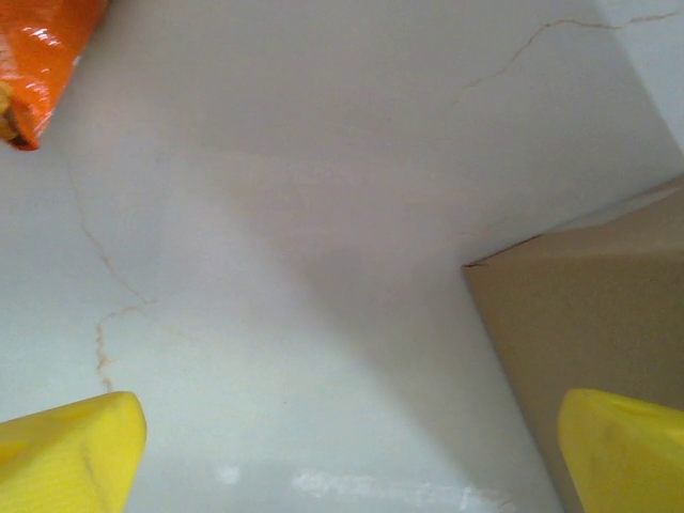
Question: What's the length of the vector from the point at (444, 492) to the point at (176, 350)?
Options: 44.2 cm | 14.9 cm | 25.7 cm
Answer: 14.9 cm

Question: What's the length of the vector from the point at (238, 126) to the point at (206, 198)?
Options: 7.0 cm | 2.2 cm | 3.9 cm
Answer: 3.9 cm

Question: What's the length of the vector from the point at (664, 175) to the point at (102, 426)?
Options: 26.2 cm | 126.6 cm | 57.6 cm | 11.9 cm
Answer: 26.2 cm

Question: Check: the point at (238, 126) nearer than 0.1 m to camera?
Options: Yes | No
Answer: No

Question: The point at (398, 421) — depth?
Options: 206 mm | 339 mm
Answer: 206 mm

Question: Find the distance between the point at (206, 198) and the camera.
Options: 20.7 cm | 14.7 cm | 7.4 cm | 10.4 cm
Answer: 20.7 cm

